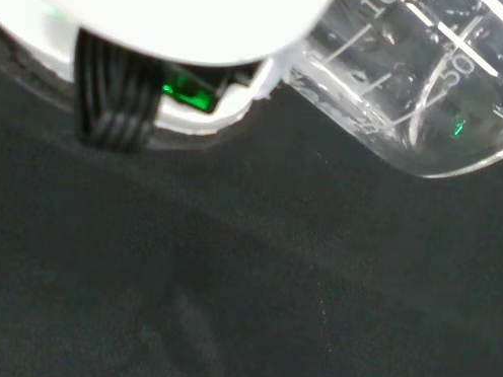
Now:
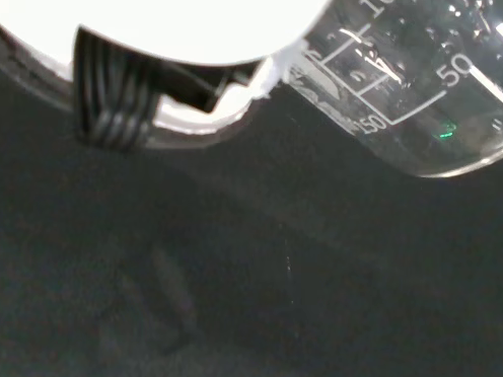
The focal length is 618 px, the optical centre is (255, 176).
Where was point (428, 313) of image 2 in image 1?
[486, 361]
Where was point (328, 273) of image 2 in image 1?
[367, 317]
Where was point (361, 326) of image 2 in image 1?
out of view
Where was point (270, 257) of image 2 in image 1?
[301, 301]
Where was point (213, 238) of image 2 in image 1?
[238, 282]
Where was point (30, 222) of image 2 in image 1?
[45, 270]
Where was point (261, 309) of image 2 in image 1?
[295, 358]
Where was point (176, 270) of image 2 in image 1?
[200, 317]
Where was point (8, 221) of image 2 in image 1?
[23, 269]
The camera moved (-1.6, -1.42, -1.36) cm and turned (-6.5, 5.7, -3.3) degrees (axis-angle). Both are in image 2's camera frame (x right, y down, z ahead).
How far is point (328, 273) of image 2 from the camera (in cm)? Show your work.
Same point in image 1: (367, 317)
Lens distortion: small
Corrected for the turn = (367, 317) rotated by (6.5, -5.7, 3.3) degrees = (297, 248)
Shift in x = 297 − 328 = -31 px
Pixels from centre = 297 − 255 = 42 px
Depth = (focal length × move right − pixels from centre × move ahead) / shift = (618 × (-1.6) − 42 × (-1.36)) / (-31) = (-988.8 − (-57.12)) / (-31) = -931.68 / (-31) = 30.1 cm
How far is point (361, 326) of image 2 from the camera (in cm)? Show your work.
Same point in image 1: out of view, so can't triangulate
Depth ≈ 30.9 cm
